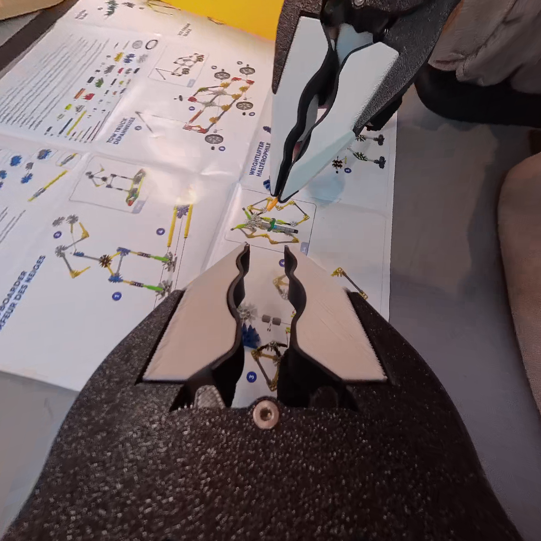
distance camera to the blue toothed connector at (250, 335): 16.3 centimetres
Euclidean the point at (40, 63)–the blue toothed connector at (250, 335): 39.1 centimetres
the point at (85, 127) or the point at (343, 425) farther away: The point at (85, 127)
